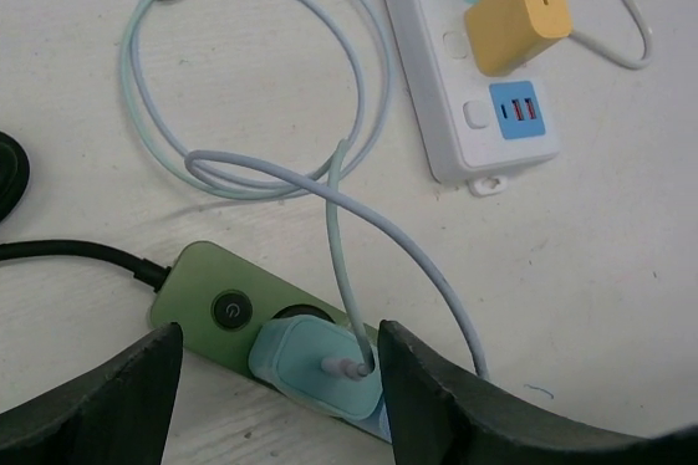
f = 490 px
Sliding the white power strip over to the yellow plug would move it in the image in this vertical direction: up.
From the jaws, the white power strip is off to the right as seen in the photo.
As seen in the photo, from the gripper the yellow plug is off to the right.
